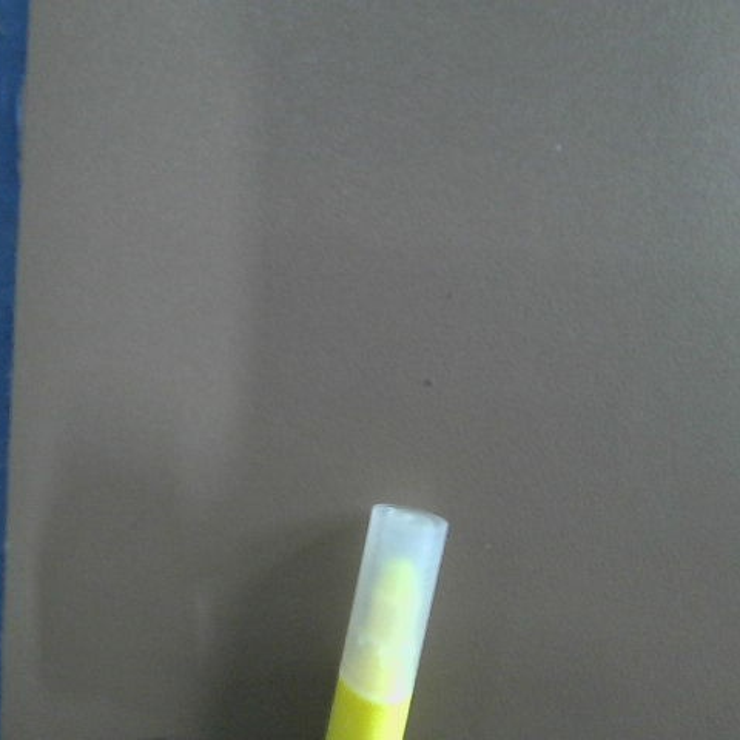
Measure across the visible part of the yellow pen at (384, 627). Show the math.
Actual size ≈ 1.6 cm
Opposite edges: (349, 620), (425, 636)
Apparent size = √((425 − 349)² + (636 − 620)²) = 78 px
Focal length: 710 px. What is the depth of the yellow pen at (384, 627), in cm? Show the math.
Depth = focal length × actual size ÷ apparent size = 710 × 1.6 ÷ 78 = 14.6 cm
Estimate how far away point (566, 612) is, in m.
0.155
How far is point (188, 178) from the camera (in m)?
0.151
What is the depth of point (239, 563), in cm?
15.5
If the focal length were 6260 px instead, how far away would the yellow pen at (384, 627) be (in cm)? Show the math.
Depth = focal length × actual size ÷ apparent size = 6260 × 1.6 ÷ 78 = 128.4 cm
